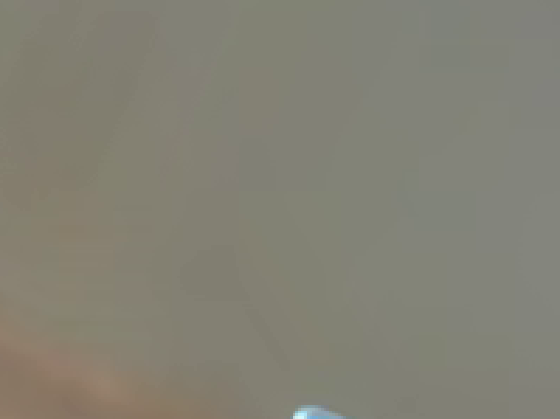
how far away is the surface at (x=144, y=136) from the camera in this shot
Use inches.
29.1in
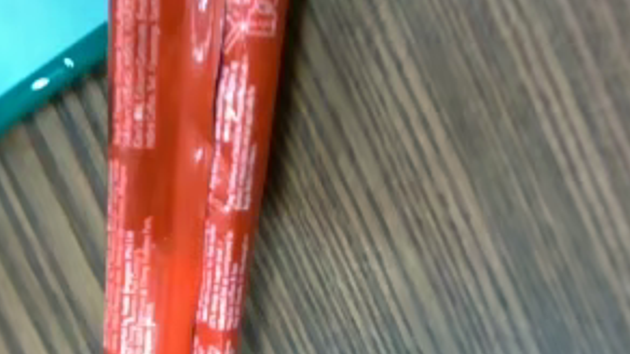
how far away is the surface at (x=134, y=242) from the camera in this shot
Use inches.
4.6in
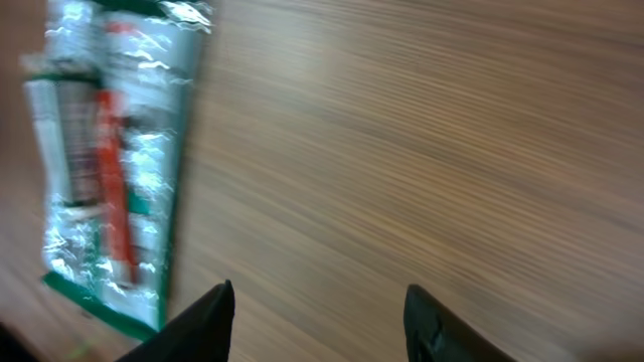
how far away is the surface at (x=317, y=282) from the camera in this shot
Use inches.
7.8in
